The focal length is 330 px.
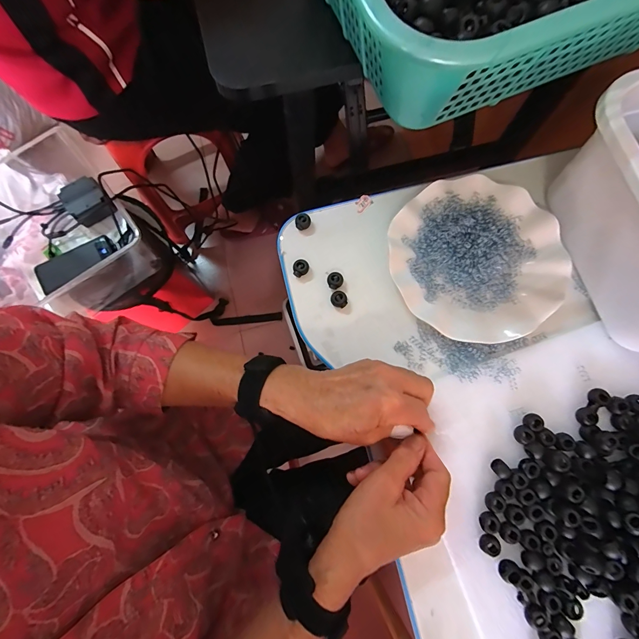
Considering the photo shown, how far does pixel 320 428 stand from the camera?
0.892ft

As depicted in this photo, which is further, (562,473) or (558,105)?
(558,105)

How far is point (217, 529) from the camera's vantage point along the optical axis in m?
0.342

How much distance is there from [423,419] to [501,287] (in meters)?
0.174

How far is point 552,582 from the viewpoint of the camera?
0.293 metres

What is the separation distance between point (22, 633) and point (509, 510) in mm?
364

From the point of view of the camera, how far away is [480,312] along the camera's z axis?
0.354 m

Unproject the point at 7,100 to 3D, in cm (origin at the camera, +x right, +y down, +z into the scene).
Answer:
(-100.2, -70.4, 105.9)

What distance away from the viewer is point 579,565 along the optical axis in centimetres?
29.0

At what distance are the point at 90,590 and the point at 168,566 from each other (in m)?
0.066

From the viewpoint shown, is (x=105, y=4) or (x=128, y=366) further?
(x=105, y=4)

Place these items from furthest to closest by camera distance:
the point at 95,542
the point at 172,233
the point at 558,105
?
the point at 172,233 > the point at 558,105 > the point at 95,542

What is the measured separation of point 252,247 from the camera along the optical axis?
1088 mm

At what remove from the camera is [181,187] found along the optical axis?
1.177 m

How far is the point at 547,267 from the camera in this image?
356 millimetres

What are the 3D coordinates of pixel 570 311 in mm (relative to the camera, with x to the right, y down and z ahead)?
(275, -9, 362)

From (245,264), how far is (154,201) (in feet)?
1.057

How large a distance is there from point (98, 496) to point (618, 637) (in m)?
0.457

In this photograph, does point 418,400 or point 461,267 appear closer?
point 418,400

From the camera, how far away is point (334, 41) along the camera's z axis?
335 millimetres

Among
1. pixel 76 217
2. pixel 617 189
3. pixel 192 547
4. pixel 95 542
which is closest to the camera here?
pixel 95 542

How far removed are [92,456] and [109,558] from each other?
0.247ft

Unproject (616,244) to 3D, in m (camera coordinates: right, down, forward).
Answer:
(0.269, -0.068, 0.299)
